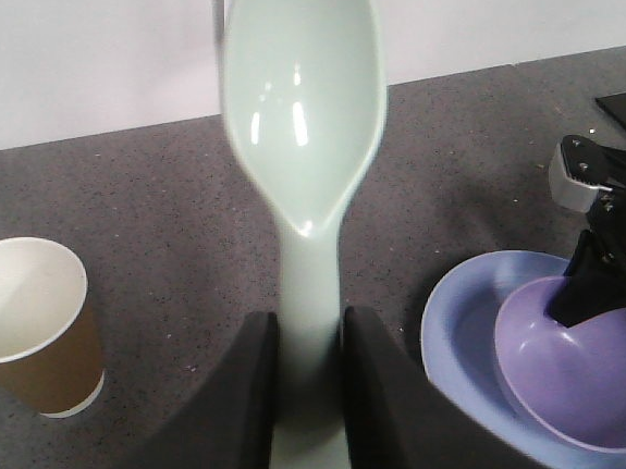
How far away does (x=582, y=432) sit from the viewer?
42.2 centimetres

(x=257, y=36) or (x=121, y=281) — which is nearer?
(x=257, y=36)

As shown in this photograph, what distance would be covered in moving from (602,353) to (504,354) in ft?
0.260

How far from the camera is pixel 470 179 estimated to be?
2.036ft

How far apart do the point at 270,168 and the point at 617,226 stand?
0.339 m

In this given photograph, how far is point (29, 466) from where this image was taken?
398 millimetres

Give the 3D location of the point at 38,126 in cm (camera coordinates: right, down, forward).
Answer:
(-30.1, -11.8, 58.1)

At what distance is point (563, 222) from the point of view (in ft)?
1.932

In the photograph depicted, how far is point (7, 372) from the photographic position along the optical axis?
324 millimetres

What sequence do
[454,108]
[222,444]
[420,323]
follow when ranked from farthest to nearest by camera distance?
[454,108], [420,323], [222,444]

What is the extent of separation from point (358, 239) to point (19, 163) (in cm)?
37.6

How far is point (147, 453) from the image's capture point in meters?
0.068

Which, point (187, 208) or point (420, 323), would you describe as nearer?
point (420, 323)

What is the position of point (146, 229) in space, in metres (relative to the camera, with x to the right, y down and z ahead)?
(-0.168, -0.006, 0.539)

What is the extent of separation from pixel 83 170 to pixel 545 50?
65.1 centimetres

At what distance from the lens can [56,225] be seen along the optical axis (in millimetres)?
532

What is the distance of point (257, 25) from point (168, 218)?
45.0cm

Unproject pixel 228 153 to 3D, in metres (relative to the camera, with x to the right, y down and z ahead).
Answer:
(-0.098, -0.093, 0.612)

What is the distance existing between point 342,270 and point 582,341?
21.9 cm

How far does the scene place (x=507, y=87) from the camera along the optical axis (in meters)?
0.736

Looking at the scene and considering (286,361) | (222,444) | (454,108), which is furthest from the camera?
(454,108)

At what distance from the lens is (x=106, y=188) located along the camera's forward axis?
566 millimetres
